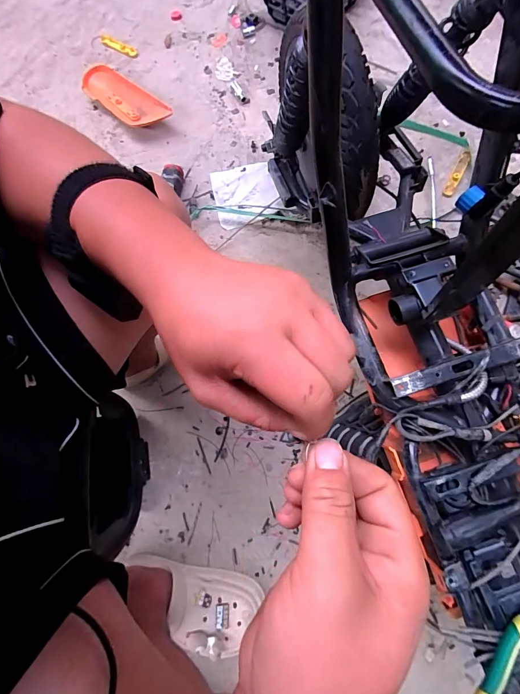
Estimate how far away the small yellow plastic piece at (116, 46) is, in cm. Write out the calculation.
Edges: (99, 38), (138, 55)
True span ~ 12.2 cm
Span in the image = sqrt((138 - 99)**2 + (55 - 38)**2) = 43 px
Focal length ~ 350 px
Depth = focal length * true span / span in the image = 350 * 12.2 / 43 = 99.3 cm
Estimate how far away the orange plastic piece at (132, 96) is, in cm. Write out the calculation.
Edges: (85, 72), (160, 121)
True span ~ 24.3 cm
Span in the image = sqrt((160 - 85)**2 + (121 - 72)**2) = 90 px
Depth = focal length * true span / span in the image = 350 * 24.3 / 90 = 94.5 cm
